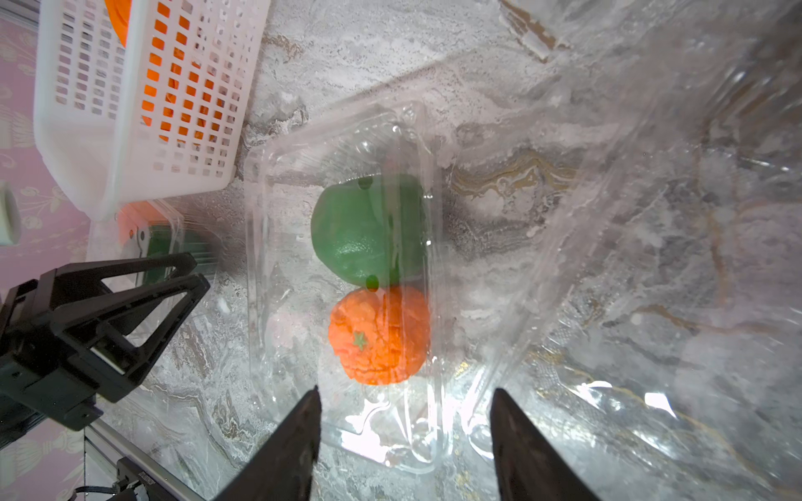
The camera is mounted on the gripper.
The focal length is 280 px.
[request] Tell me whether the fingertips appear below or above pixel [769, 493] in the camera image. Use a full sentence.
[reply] In the camera image, the fingertips are above pixel [769, 493].
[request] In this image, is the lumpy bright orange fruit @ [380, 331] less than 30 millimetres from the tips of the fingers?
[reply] no
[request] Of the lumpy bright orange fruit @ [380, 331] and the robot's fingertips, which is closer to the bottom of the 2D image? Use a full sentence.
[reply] The robot's fingertips are closer to the bottom edge than the lumpy bright orange fruit @ [380, 331].
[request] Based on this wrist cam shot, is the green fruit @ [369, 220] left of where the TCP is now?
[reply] yes
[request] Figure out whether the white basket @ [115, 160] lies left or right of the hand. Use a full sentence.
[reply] For alignment with the white basket @ [115, 160], the direction of travel is left.
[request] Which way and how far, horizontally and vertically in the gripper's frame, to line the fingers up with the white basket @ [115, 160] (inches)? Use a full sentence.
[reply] The gripper should go 8.0 inches to the left and 1.9 inches up.
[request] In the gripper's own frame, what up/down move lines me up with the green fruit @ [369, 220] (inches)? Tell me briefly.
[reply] It's 1.2 inches up in the gripper's frame.
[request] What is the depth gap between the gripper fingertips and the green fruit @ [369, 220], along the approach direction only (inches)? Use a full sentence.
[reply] The forward distance from the fingertips along the gripper's axis to the green fruit @ [369, 220] is 3.2 inches.
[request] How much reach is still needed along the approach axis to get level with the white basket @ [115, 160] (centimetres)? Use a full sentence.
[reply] Moving straight along its axis, the tool tip reaches the level of the white basket @ [115, 160] after 13.7 centimetres.
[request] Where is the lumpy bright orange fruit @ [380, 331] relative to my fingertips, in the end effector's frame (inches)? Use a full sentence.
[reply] Go 0.5 inches to the left, 0.9 inches down and 2.3 inches forward.
